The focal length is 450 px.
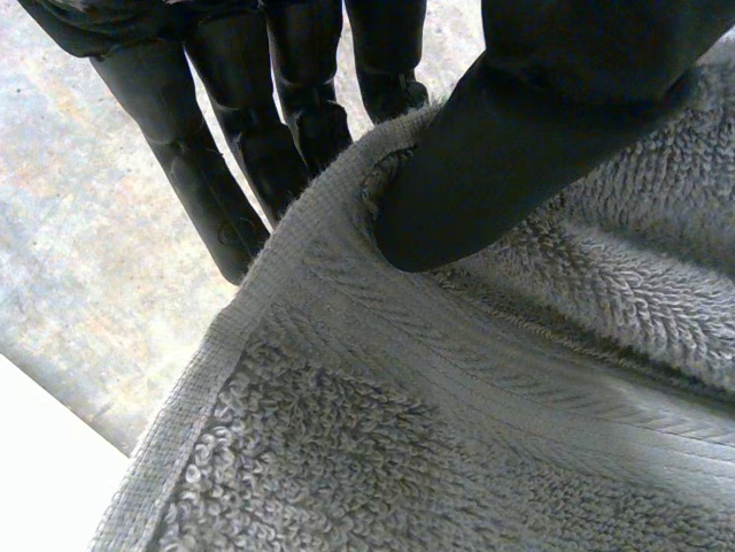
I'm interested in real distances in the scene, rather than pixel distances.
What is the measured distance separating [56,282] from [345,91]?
1.490ft

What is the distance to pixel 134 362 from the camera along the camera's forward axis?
0.60m

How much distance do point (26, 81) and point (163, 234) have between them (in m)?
0.23

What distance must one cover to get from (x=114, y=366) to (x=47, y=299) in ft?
0.38

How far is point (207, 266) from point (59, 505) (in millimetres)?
308

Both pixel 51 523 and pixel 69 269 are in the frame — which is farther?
pixel 69 269

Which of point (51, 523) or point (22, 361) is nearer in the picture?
point (51, 523)

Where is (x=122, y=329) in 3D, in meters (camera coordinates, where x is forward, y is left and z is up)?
(0.591, 0.325, -0.065)

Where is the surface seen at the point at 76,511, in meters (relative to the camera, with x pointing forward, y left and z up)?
(0.455, 0.298, -0.236)

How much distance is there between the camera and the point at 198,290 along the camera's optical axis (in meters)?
0.61

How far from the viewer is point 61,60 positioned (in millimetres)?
529

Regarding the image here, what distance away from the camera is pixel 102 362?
0.59 m

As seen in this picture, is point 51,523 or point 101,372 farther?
point 101,372

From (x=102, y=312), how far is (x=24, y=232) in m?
0.13

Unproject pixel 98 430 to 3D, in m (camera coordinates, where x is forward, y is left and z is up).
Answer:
(0.596, 0.360, -0.201)

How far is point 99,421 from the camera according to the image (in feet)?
1.95

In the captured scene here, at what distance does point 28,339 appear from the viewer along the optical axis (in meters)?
0.56

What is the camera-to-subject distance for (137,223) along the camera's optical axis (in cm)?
57.9

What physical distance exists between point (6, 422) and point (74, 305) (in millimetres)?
156

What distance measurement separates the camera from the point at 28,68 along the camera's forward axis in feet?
1.71

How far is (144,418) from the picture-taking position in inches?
24.16
